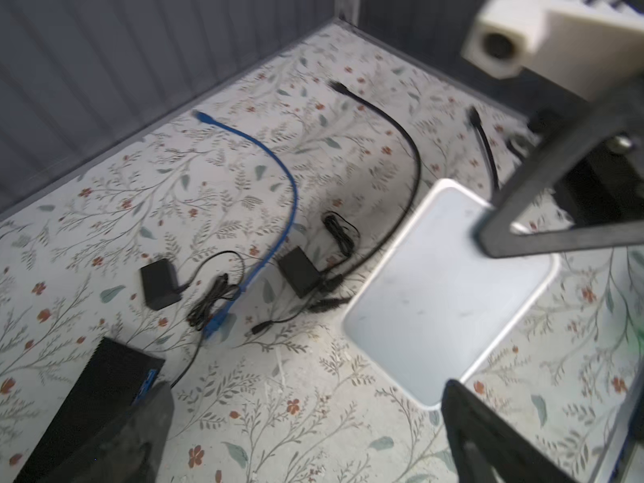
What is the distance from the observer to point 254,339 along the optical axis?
31.6 centimetres

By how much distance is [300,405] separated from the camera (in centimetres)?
28.7

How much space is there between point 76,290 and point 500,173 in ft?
2.043

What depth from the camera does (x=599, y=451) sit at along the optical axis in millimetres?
279

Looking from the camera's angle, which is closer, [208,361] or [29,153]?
[208,361]

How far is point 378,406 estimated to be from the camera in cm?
28.9

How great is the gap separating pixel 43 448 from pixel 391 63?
0.733 meters

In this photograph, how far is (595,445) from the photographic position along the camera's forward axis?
281 mm

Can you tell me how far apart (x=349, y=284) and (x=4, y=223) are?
0.517 m

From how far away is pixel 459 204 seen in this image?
14.8 cm

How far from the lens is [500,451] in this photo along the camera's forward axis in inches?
2.78

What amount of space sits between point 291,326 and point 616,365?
1.174ft

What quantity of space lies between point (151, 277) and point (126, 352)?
0.265 feet

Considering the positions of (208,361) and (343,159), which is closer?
(208,361)

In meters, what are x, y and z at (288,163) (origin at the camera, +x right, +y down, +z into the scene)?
(-0.056, -0.118, 0.438)

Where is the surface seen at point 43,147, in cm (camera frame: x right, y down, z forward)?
(-44.2, -13.9, 40.4)

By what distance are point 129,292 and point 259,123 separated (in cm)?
32.5

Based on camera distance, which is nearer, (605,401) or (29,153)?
(605,401)

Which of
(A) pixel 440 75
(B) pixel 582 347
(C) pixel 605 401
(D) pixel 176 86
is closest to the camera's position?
(C) pixel 605 401

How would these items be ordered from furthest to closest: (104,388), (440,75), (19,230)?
(440,75) > (19,230) > (104,388)

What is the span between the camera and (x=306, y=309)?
1.090 ft

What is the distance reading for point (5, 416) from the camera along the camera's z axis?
0.893 feet

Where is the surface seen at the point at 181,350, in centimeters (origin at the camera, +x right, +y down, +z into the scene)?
(-16.5, 12.0, 30.7)
